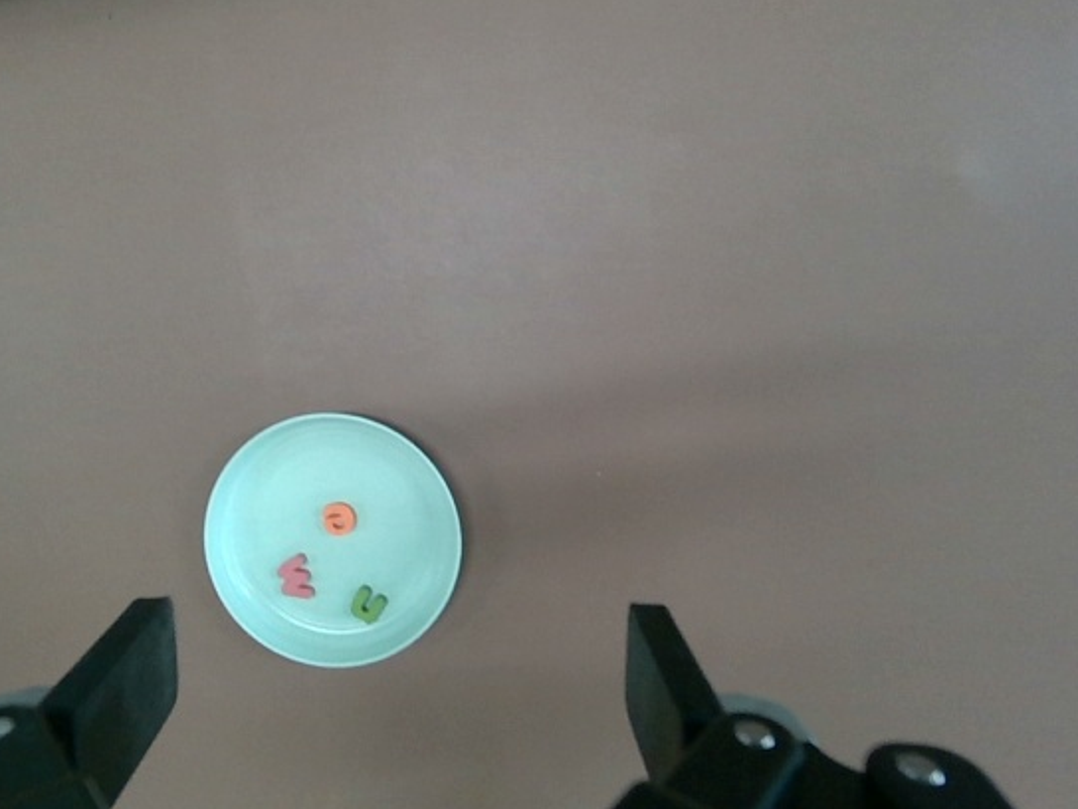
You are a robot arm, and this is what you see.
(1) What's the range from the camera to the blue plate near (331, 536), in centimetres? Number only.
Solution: 60.7
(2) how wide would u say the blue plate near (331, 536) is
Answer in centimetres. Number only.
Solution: 19.9
